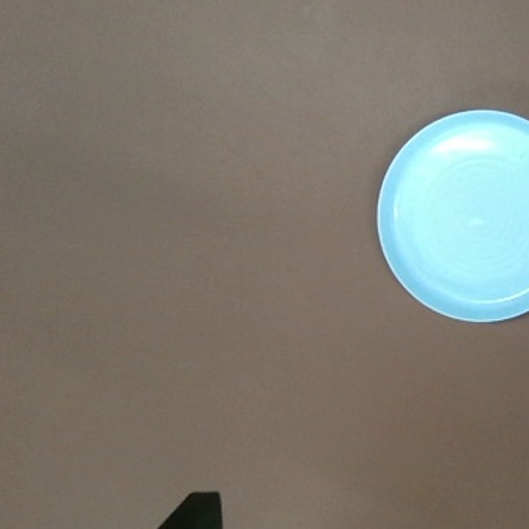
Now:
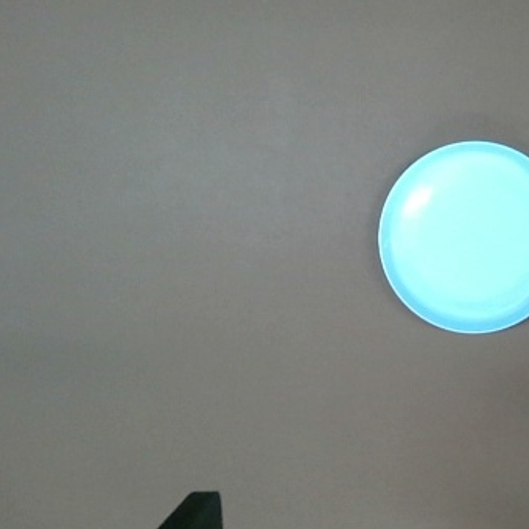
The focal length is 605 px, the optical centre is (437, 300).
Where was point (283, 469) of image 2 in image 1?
[231, 388]
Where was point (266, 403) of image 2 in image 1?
[231, 320]
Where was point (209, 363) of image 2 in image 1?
[185, 263]
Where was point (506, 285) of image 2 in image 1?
[501, 277]
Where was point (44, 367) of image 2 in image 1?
[31, 219]
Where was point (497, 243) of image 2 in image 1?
[504, 230]
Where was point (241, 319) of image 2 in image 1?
[227, 230]
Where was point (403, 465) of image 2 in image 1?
[347, 423]
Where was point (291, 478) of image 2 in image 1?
[237, 400]
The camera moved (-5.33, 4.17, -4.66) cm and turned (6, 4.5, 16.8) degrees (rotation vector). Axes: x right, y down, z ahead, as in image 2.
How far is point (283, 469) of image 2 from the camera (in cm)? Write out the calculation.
In image 1: (231, 388)
Lens distortion: small
Without the rotation = (231, 388) rotated by (-6, -4.5, -16.8) degrees = (217, 523)
Disparity in x = 217 − 283 = -66 px
Pixels from centre = 217 − 437 = -220 px
Depth = (focal length × move right − pixels from centre × move ahead) / disparity = (605 × (-5.33) − (-220) × (-4.66)) / (-66) = (-3224.65 − 1025.2) / (-66) = -4249.85 / (-66) = 64.4 cm
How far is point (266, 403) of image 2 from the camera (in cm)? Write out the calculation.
In image 1: (231, 320)
Lens distortion: small
Without the rotation = (231, 320) rotated by (-6, -4.5, -16.8) degrees = (199, 453)
Disparity in x = 199 − 266 = -67 px
Pixels from centre = 199 − 437 = -238 px
Depth = (focal length × move right − pixels from centre × move ahead) / disparity = (605 × (-5.33) − (-238) × (-4.66)) / (-67) = (-3224.65 − 1109.08) / (-67) = -4333.73 / (-67) = 64.7 cm
